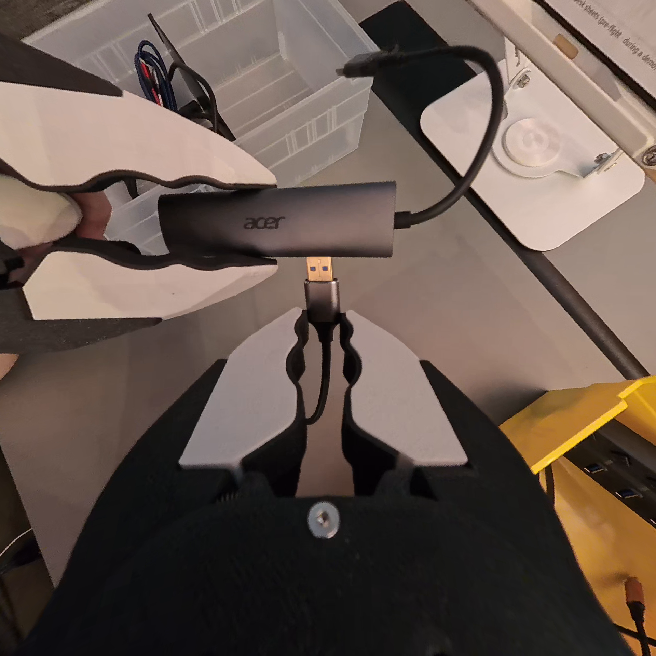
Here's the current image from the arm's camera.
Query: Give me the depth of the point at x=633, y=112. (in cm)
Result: 16.7
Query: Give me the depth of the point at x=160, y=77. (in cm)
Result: 29.4
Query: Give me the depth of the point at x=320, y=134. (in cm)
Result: 27.7
